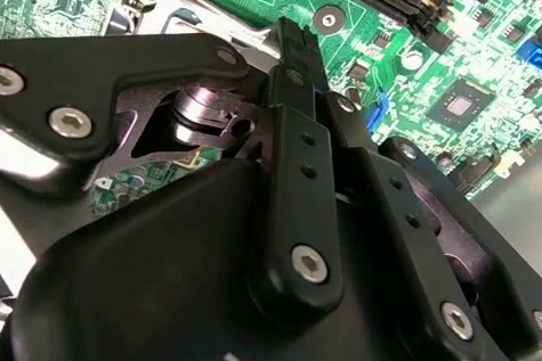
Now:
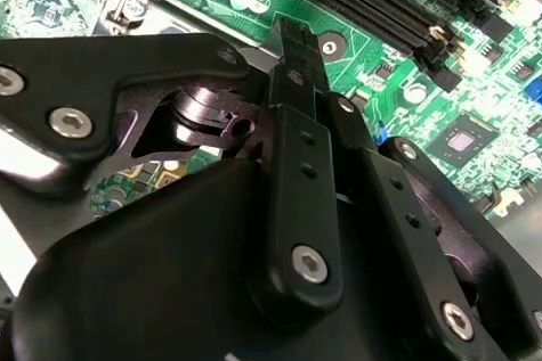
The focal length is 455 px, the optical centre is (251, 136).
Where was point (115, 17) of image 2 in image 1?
[131, 1]
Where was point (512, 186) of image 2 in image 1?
[513, 148]
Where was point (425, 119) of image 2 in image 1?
[423, 85]
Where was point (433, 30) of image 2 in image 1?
out of view
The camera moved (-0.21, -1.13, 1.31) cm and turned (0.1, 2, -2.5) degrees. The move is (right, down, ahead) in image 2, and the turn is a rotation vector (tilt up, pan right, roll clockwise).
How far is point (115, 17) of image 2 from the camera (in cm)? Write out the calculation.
Same point in image 1: (131, 1)
Lens distortion: small
With the camera's turn undone = (131, 1) rotated by (-0.1, -2, 2.5) degrees = (120, -5)
Disparity in y = -5 - 17 = -22 px
Pixels from centre = -5 - 136 = -141 px
Depth = (focal length × move down - pixels from centre × move ahead) / disparity = (455 × (-1.13) - (-141) × 1.31) / (-22) = (-514.15 - (-184.71)) / (-22) = -329.44 / (-22) = 15.0 cm
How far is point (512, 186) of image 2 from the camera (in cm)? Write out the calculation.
Same point in image 1: (513, 148)
Lens distortion: small
With the camera's turn undone = (513, 148) rotated by (-0.1, -2, 2.5) degrees = (492, 159)
Disparity in y = 159 - 186 = -27 px
Pixels from centre = 159 - 136 = 23 px
Depth = (focal length × move down - pixels from centre × move ahead) / disparity = (455 × (-1.13) - 23 × 1.31) / (-27) = (-514.15 - 30.13) / (-27) = -544.28 / (-27) = 20.2 cm
